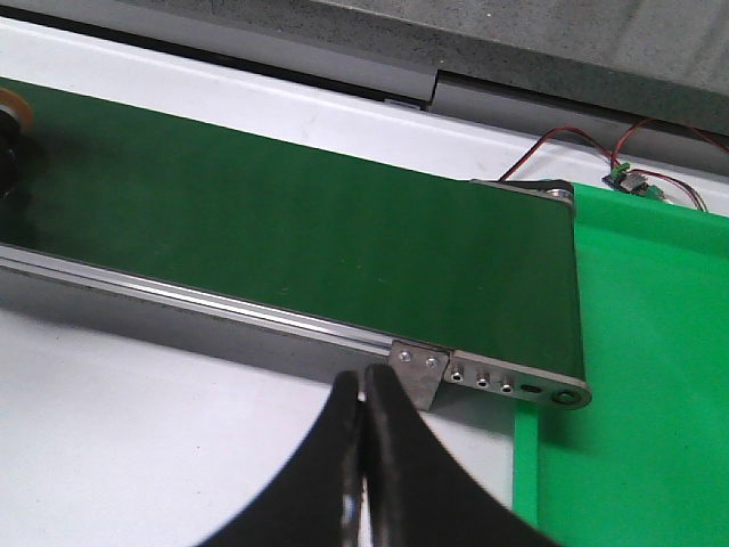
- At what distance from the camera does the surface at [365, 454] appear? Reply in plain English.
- About 0.092 meters from the camera.
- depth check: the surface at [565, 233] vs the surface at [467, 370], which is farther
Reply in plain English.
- The surface at [565, 233] is further.
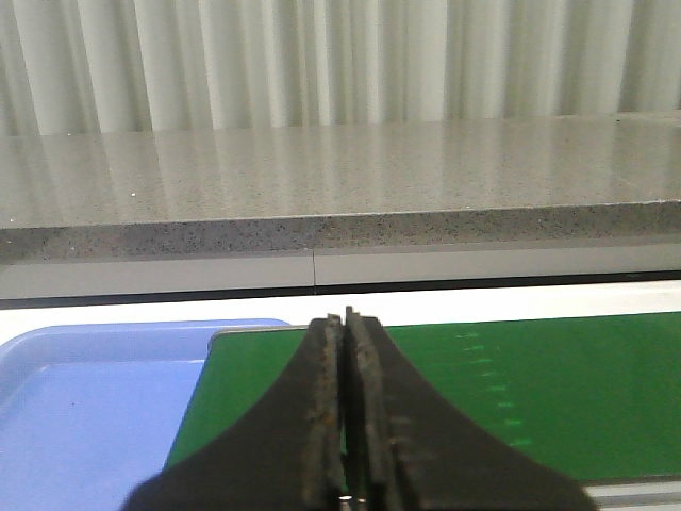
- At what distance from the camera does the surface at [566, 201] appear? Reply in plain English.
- About 0.563 meters from the camera.
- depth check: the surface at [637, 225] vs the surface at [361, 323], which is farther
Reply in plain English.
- The surface at [637, 225] is further.
